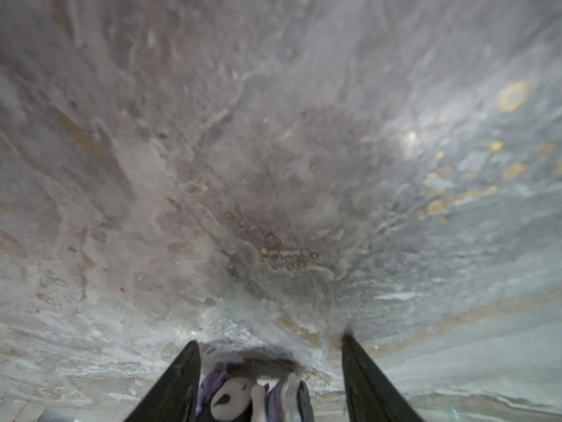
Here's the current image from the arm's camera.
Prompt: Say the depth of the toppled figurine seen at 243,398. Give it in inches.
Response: 4.0 in

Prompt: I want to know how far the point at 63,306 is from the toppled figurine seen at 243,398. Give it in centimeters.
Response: 8.8 cm

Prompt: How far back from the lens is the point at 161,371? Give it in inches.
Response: 5.2 in

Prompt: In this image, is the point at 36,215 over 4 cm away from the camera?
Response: yes

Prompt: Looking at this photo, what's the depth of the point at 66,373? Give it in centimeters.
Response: 15.1 cm

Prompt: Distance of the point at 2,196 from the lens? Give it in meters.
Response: 0.067 m

